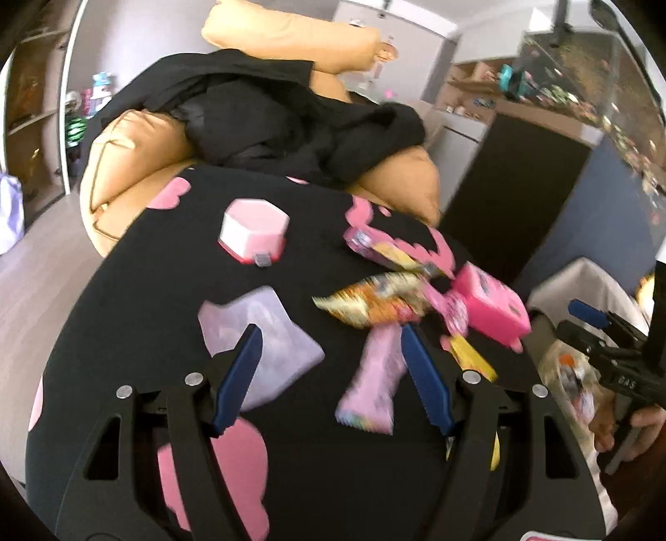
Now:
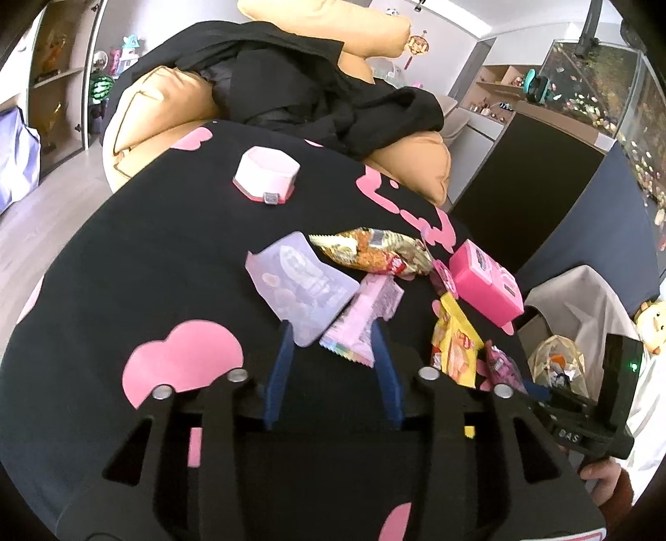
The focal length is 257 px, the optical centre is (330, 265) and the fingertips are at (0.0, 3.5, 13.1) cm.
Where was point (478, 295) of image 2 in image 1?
[485, 320]
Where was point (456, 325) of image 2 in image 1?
[467, 361]
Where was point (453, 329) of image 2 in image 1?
[465, 365]
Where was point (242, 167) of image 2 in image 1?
[226, 228]
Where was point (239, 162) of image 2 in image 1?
[222, 220]
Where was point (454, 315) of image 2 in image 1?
[465, 352]
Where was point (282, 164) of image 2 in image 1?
[269, 221]
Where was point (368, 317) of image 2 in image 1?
[382, 379]
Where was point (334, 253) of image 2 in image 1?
[342, 316]
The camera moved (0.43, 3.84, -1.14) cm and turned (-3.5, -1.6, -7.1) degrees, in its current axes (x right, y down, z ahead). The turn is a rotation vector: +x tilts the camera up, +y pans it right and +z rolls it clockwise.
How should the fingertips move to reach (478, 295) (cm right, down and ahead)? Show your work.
Match in image 1: (485, 320)
Lens distortion: too large to triangulate
Depth: about 28.0 cm
Right of the camera: about 18.5 cm
Down from the camera: about 3.7 cm
From the fingertips = (right, down, depth) - fingertips = (18.5, 3.7, 28.0) - (0.0, 3.5, 13.1) = (18.5, 0.2, 14.9) cm
Is that point where the fingertips would close? no
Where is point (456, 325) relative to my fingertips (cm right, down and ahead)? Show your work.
Match in image 1: (467, 361)
Lens distortion: too large to triangulate
Depth: about 22.7 cm
Right of the camera: about 12.4 cm
Down from the camera: about 5.9 cm
From the fingertips = (right, down, depth) - fingertips = (12.4, 5.9, 22.7) - (0.0, 3.5, 13.1) = (12.4, 2.4, 9.6) cm
Is that point where the fingertips would close? no
